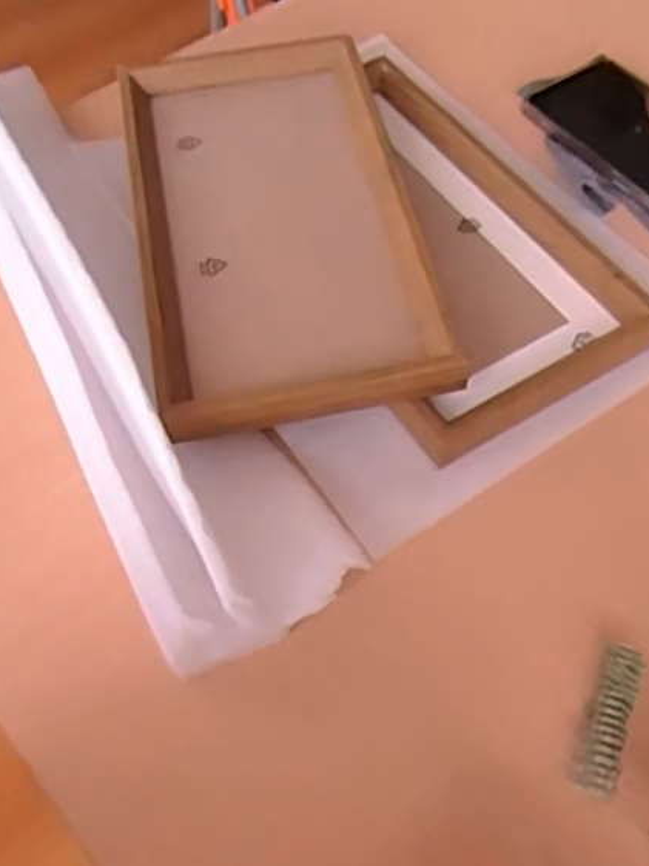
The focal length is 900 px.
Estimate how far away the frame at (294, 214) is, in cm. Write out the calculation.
Opposite edges: (251, 48), (320, 416)
Real size ≈ 20.8 cm
Apparent size = √((320 - 251)² + (416 - 48)²) = 374 px
Distance = focal length · real size / apparent size = 900 · 20.8 / 374 = 50.1 cm
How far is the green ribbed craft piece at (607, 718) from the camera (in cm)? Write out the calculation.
Opposite edges: (623, 643), (590, 793)
Real size ≈ 6.3 cm
Apparent size = √((623 - 590)² + (793 - 643)²) = 154 px
Distance = focal length · real size / apparent size = 900 · 6.3 / 154 = 36.8 cm
